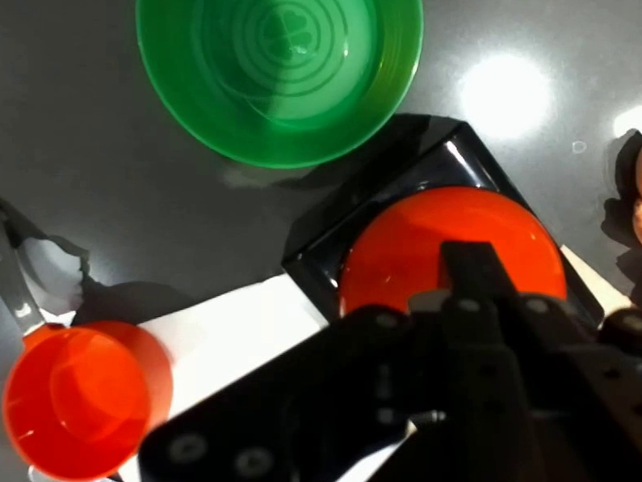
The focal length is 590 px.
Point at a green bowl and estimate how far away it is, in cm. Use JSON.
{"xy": [283, 35], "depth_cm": 29.1}
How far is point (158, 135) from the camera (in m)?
0.304
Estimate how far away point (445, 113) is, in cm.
30.7
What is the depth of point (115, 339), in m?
0.292
